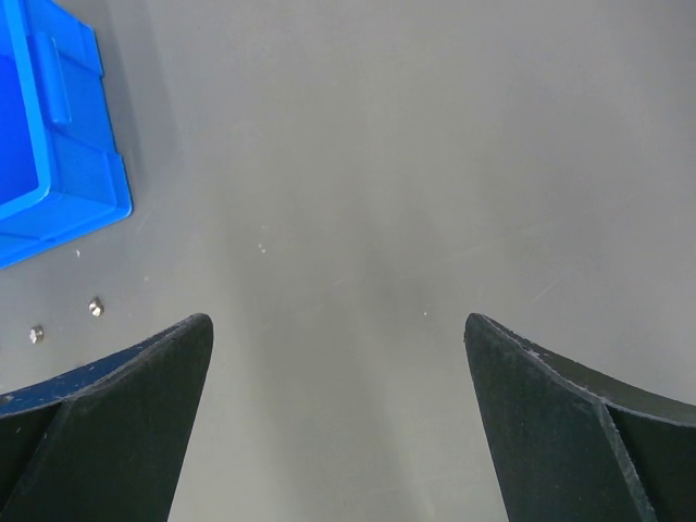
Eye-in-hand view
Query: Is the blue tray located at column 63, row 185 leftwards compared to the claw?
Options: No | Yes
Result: Yes
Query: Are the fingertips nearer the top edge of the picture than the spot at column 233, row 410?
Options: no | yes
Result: yes
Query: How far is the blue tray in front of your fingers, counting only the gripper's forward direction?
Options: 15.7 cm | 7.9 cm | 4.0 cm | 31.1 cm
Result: 15.7 cm
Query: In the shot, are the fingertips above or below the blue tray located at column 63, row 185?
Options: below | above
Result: below
